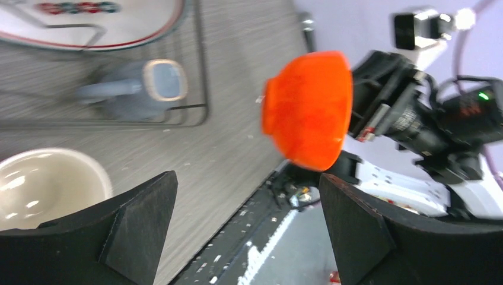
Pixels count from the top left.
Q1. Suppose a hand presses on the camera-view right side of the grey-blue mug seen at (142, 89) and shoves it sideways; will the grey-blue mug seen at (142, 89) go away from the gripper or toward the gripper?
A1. Away from the gripper.

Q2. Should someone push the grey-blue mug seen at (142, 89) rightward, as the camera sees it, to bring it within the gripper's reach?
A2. Yes.

